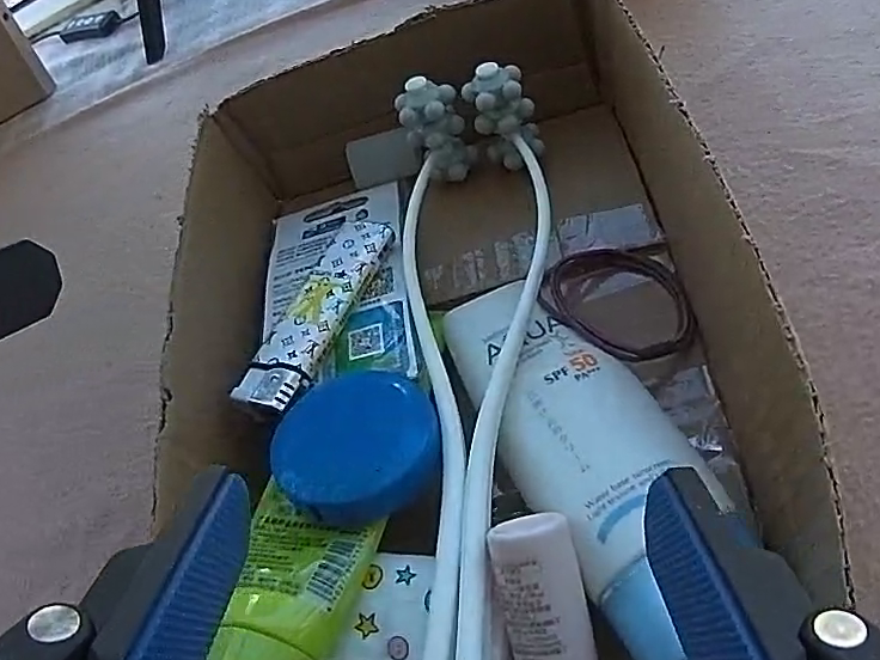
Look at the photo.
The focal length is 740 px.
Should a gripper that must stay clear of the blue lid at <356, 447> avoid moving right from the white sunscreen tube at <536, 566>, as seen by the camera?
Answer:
No.
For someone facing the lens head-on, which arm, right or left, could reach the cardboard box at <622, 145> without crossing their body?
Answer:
Left.
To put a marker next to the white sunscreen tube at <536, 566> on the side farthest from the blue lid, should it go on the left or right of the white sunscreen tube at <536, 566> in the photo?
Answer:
Right.
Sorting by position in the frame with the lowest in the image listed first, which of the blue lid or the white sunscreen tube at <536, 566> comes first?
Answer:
The white sunscreen tube.
